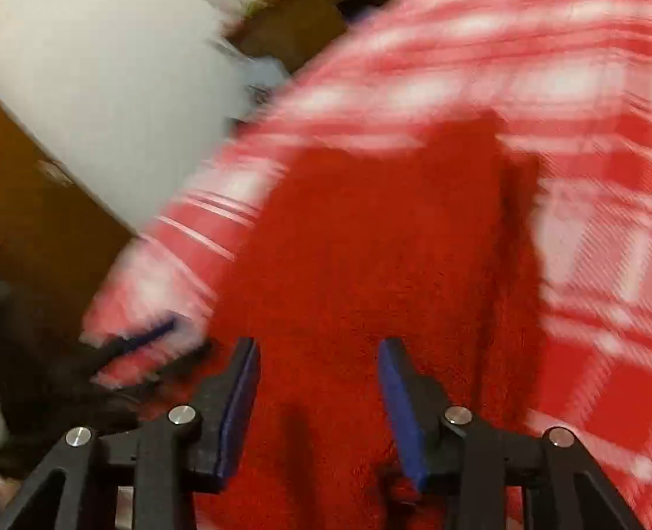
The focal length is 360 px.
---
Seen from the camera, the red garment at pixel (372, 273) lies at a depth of 19.3 centimetres.
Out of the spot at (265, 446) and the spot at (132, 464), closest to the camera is the spot at (132, 464).
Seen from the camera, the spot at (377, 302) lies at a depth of 18.0 centimetres.
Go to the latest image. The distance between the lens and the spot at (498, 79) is 26.8 centimetres.
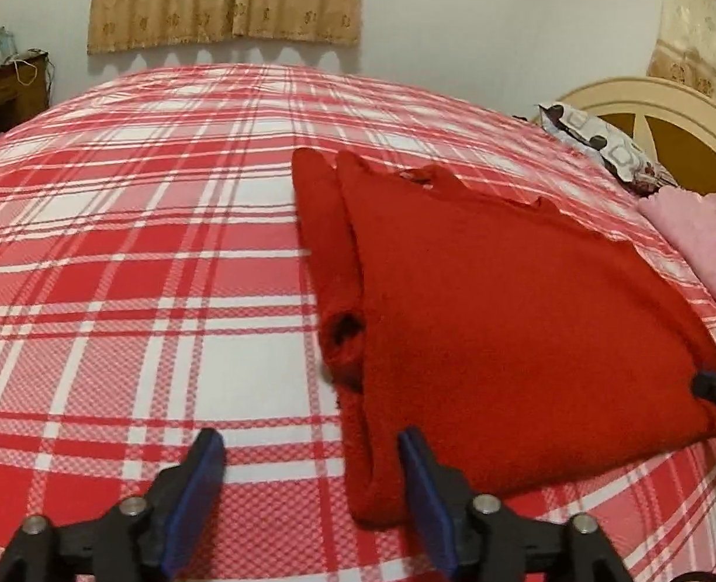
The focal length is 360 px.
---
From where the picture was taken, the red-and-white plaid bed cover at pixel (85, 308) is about 13.9 centimetres away.
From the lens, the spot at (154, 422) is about 10.8 centimetres away.
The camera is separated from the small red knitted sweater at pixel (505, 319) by 15.9 centimetres.
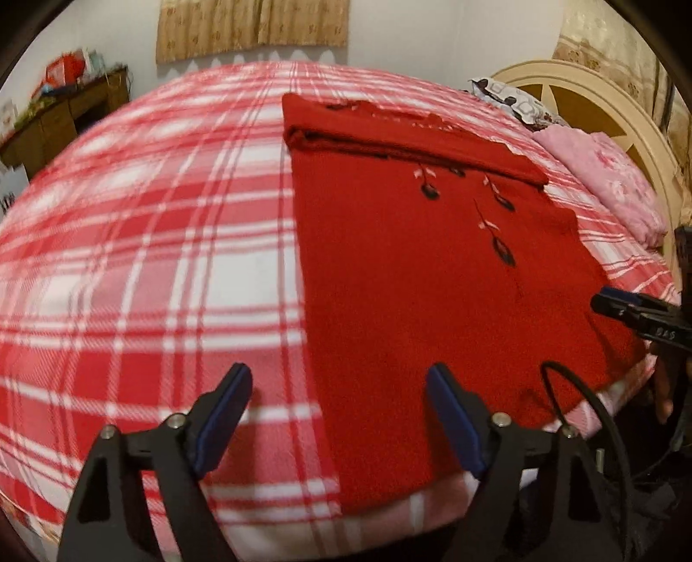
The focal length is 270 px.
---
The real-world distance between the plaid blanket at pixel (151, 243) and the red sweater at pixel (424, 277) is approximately 19.5 centimetres.
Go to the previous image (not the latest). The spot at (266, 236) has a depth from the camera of 21.2 centimetres.
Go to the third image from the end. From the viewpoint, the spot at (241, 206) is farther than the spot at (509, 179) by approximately 20.0 centimetres.
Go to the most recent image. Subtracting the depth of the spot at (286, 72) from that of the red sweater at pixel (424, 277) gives -50.3 centimetres.
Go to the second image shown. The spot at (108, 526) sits 5.1 centimetres from the camera.
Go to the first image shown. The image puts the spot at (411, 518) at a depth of 11.2 centimetres.
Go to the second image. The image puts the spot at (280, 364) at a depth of 14.2 centimetres.
